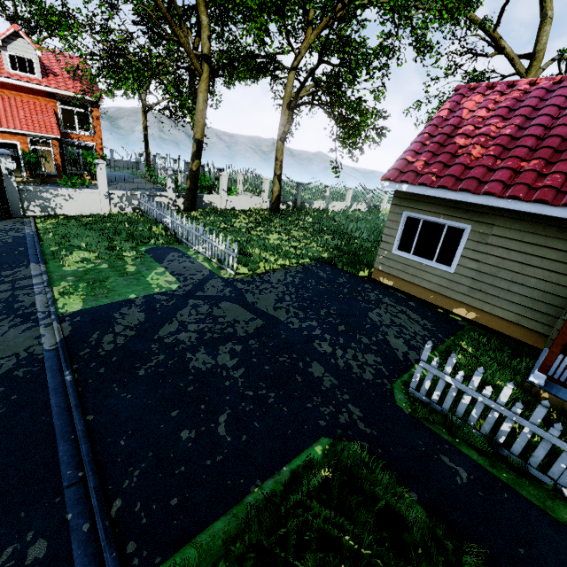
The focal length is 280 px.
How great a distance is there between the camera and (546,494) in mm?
3631

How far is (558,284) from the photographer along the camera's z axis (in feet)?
21.7

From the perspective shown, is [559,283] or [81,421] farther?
[559,283]

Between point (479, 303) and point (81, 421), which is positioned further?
point (479, 303)

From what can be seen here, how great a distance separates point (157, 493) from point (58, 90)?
2823 centimetres

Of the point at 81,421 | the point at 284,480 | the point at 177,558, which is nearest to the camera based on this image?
the point at 177,558

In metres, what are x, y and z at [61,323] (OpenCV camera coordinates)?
(-4.51, 0.82, 5.77)

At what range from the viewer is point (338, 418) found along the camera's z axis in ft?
14.1

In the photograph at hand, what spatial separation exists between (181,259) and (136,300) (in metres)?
3.22

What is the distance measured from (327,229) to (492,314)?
10178 mm

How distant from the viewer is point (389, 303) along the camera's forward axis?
8289 mm

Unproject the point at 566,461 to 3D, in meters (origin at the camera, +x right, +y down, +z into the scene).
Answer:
(3.52, 2.21, 3.53)

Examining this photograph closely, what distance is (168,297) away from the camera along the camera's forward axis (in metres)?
7.15

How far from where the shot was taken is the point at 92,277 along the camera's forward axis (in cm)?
773

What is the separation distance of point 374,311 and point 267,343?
11.1 feet

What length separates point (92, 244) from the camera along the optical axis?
32.9 feet

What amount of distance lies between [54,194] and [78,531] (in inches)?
571

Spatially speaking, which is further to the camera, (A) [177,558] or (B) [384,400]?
(B) [384,400]

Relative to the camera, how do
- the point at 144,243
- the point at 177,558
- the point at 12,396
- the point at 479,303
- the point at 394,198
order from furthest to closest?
the point at 144,243, the point at 394,198, the point at 479,303, the point at 12,396, the point at 177,558

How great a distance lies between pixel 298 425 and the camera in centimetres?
411

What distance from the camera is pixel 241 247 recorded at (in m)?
10.8

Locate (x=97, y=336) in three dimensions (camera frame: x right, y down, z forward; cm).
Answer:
(-361, 102, 551)

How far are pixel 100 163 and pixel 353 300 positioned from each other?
525 inches
